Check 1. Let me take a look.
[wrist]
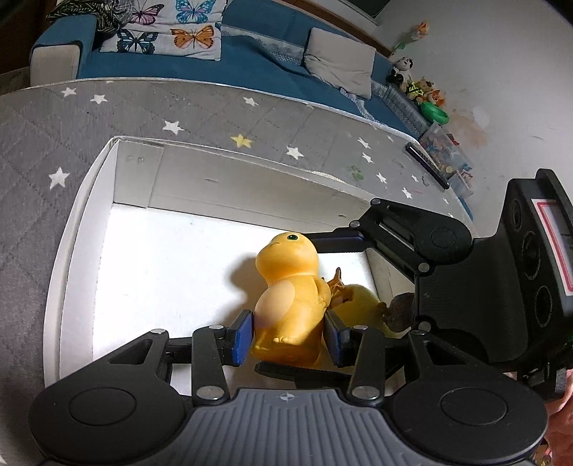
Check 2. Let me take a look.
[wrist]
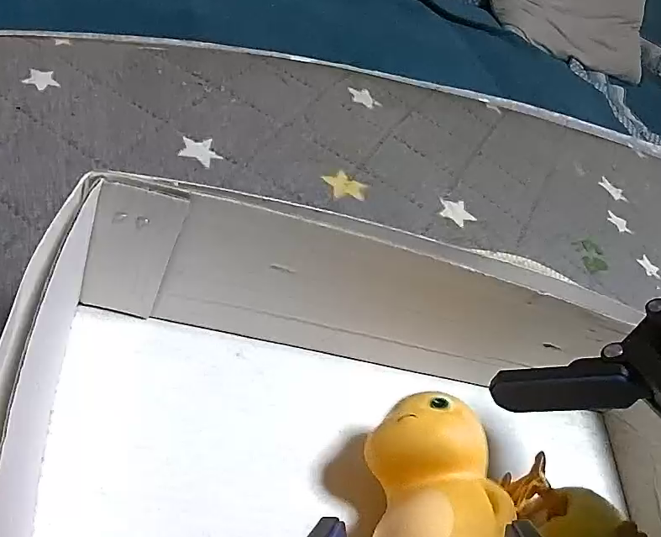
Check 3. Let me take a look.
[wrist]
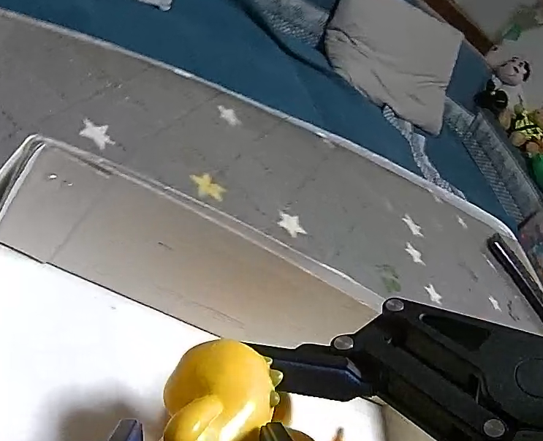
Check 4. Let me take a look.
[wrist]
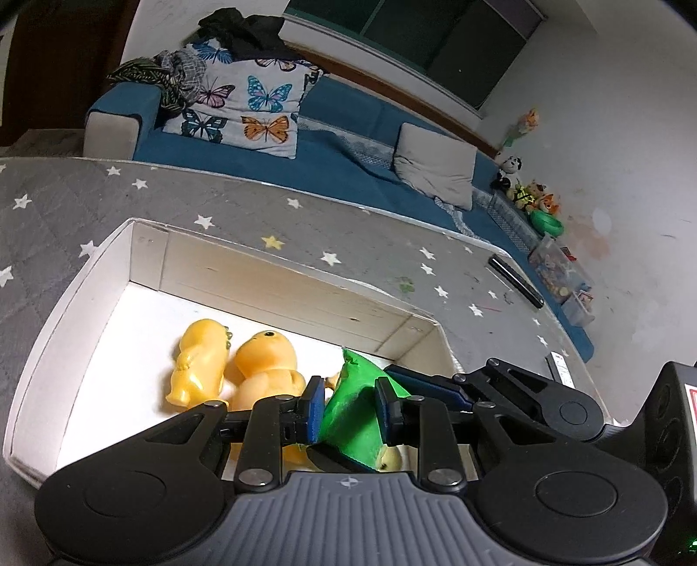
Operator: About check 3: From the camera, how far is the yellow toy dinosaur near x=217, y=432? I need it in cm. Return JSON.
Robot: {"value_cm": 15.3}
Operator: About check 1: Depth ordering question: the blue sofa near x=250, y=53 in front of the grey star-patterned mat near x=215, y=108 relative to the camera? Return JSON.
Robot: {"value": false}
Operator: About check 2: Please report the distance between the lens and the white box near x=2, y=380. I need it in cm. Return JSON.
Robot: {"value_cm": 13.6}
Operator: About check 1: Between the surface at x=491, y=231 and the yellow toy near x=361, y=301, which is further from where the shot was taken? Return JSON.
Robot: {"value": "surface at x=491, y=231"}
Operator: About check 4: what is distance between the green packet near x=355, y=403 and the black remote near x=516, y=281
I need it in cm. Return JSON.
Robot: {"value_cm": 61.3}
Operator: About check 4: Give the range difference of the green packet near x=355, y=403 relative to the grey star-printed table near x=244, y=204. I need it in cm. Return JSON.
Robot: {"value_cm": -23.0}
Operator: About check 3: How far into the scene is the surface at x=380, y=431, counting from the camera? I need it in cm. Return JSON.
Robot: {"value_cm": 32.5}
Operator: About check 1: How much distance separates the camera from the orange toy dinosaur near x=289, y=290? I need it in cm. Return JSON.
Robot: {"value_cm": 14.2}
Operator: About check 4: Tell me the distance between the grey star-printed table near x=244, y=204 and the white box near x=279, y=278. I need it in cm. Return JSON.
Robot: {"value_cm": 19.5}
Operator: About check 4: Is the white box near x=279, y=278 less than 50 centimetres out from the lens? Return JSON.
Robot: {"value": true}
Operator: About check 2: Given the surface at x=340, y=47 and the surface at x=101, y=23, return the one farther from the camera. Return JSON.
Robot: {"value": "surface at x=340, y=47"}
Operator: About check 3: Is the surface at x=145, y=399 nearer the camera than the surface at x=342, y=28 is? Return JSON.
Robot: {"value": true}
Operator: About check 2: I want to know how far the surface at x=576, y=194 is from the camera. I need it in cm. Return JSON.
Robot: {"value_cm": 46.3}
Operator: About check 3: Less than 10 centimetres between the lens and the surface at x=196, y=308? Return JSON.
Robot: {"value": false}
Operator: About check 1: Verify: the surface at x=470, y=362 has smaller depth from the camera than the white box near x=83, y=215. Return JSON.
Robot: {"value": true}
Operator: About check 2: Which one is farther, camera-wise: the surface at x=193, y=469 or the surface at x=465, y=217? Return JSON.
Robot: {"value": "surface at x=465, y=217"}
